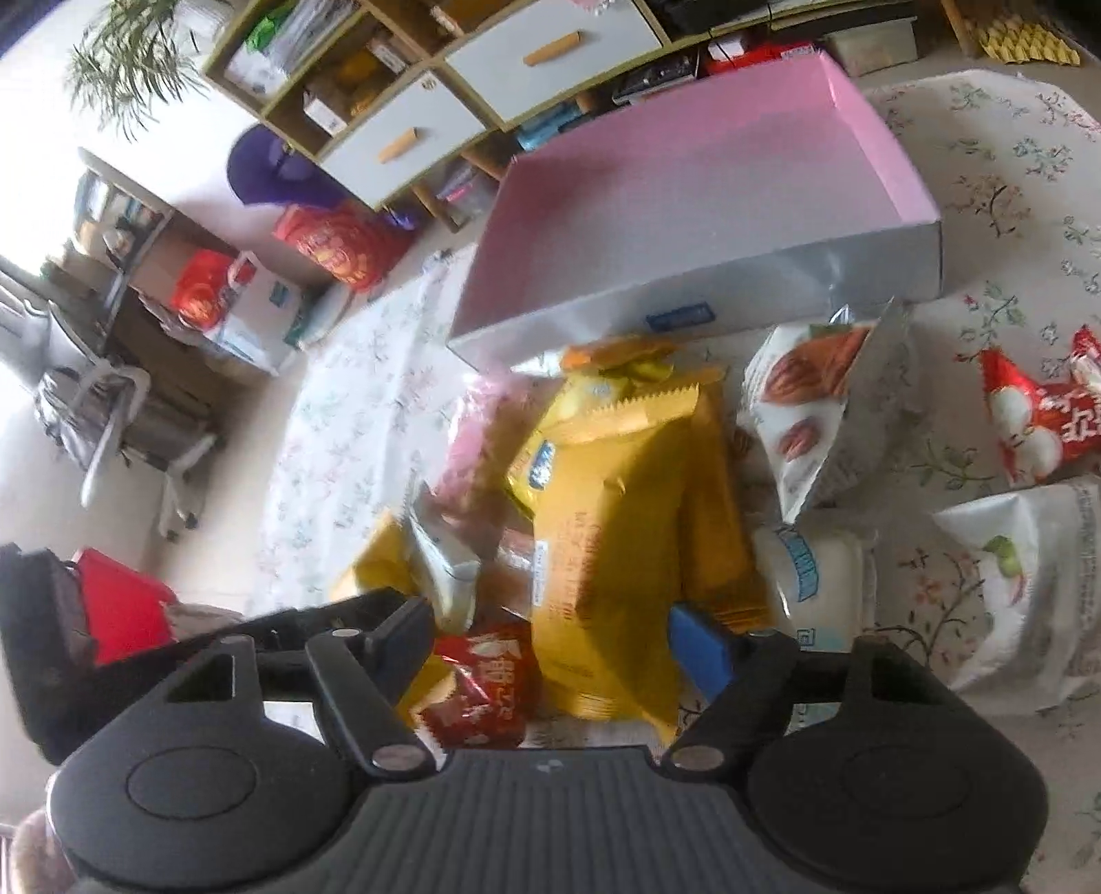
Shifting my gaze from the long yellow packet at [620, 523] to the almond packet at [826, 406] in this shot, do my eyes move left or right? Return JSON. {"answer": "right"}
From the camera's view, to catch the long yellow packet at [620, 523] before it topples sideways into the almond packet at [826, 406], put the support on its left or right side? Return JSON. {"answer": "right"}
